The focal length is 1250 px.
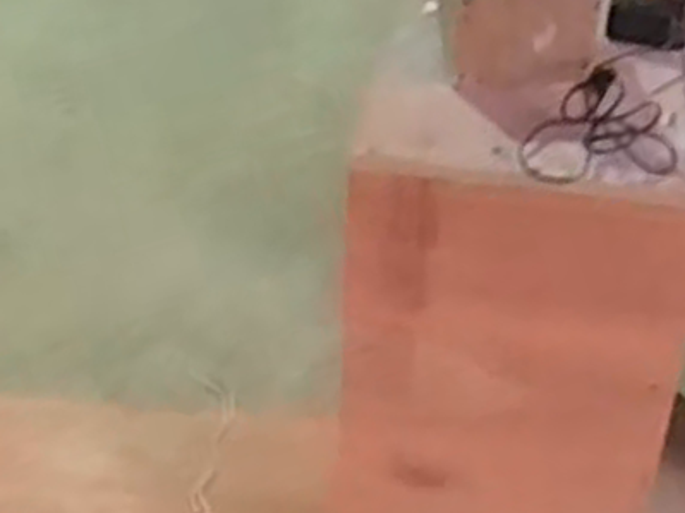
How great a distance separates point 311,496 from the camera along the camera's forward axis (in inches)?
76.51

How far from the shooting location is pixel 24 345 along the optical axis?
2.273 metres

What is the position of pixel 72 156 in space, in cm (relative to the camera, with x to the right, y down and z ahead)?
(-57.3, -21.4, 268.7)

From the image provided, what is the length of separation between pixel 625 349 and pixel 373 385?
1.066 feet

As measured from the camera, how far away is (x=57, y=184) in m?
2.588

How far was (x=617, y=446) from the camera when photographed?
163.4 centimetres

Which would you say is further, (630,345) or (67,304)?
(67,304)

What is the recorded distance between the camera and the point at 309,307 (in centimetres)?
224.0

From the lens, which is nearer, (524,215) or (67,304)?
(524,215)

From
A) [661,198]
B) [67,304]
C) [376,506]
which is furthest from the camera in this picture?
[67,304]

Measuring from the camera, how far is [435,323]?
1.541 meters

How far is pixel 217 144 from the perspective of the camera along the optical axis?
8.834 ft

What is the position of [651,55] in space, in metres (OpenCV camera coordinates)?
(0.392, -0.254, 1.562)

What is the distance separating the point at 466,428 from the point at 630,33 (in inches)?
21.87

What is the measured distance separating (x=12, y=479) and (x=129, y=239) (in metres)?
0.581

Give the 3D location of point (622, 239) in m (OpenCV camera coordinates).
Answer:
(0.307, -0.019, 1.365)

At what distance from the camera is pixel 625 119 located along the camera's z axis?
1390 millimetres

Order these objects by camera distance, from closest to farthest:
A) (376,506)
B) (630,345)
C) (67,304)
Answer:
1. (630,345)
2. (376,506)
3. (67,304)

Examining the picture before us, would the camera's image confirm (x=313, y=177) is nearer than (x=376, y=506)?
No

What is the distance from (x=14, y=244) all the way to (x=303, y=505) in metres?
0.854

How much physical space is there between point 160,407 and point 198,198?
0.508 m

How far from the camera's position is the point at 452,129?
140.0 cm

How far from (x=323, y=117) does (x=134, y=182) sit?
418mm
